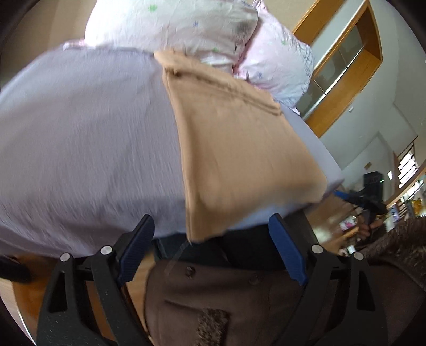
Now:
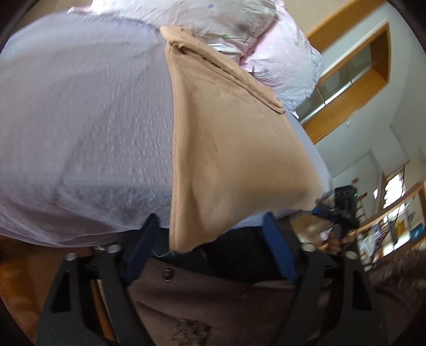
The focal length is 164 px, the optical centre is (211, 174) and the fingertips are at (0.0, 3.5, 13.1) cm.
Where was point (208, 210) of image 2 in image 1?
[214, 211]
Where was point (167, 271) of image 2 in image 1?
[189, 269]
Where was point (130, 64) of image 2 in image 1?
[136, 99]
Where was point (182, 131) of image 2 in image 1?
[187, 154]
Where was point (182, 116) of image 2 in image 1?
[185, 140]
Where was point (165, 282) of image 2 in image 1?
[188, 279]
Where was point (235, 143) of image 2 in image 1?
[235, 153]
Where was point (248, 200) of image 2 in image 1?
[252, 201]
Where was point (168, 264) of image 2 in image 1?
[189, 264]
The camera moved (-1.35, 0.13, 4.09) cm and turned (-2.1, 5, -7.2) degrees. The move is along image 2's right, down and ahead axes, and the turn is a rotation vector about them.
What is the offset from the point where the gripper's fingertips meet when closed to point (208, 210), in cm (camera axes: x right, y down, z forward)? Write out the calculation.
Same point in image 1: (214, 211)
Lens distortion: small
Corrected for the turn = (214, 211) rotated by (2.1, -5, 7.2) degrees = (195, 204)
Parallax in x = 195 - 208 = -13 px
Pixels from centre = 195 - 211 = -16 px
Depth = (focal length * move right - pixels from centre * move ahead) / parallax = (164 * (-1.35) - (-16) * 4.09) / (-13) = (-221.4 - (-65.44)) / (-13) = -155.96 / (-13) = 12.0 cm
Right of the camera = (x - centre x) * depth / focal length = (208 - 211) * 12.0 / 164 = -0.2 cm
Down from the camera = (y - centre y) * depth / focal length = (210 - 174) * 12.0 / 164 = 2.6 cm
Offset = (right, down, depth) - fingertips = (-0.2, 2.6, 12.0) - (0.0, 3.5, 13.1) = (-0.2, -0.9, -1.1) cm
Would closing now pinch that exact spot? maybe
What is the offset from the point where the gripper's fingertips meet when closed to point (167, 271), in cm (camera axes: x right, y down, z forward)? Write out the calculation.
Same point in image 1: (189, 269)
Lens distortion: too large to triangulate
Depth by eye ≈ 21.9 cm
Right of the camera ≈ -6.9 cm
Down from the camera ≈ 15.3 cm
Offset = (right, down, depth) - fingertips = (-6.9, 15.3, 21.9) - (0.0, 3.5, 13.1) = (-6.9, 11.8, 8.8) cm
Would closing now pinch that exact spot? no
